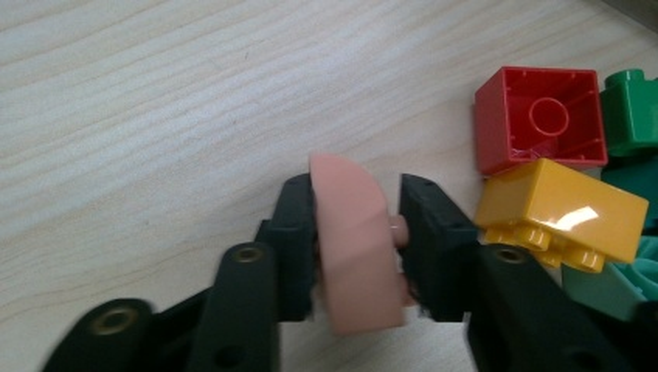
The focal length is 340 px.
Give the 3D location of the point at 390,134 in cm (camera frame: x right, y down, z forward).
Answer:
(2.3, -2.0, 12.7)

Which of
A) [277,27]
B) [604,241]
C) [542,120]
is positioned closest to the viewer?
[604,241]

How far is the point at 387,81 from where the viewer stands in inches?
5.14

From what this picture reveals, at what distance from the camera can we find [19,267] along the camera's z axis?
0.115 meters

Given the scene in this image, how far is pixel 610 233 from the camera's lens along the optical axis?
9.2 cm

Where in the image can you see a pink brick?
[353,239]

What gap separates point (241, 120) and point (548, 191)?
0.103 m

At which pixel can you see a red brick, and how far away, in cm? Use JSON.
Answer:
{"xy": [540, 118], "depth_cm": 11.3}

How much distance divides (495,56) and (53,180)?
0.570ft

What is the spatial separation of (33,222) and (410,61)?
150 millimetres

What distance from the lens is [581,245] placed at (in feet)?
0.304

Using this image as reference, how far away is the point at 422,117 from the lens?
129mm

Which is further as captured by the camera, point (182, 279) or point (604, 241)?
point (182, 279)

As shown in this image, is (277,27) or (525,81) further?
(277,27)

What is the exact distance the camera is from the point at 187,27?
5.19 inches

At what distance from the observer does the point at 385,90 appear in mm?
130

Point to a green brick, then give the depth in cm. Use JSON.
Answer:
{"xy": [632, 109], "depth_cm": 9.8}

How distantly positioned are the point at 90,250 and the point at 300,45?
0.107m

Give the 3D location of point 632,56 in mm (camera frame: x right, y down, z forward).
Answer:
(123, -53, 136)

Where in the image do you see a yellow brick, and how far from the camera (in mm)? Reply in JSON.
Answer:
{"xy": [564, 206], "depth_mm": 93}

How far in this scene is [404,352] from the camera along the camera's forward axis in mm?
114
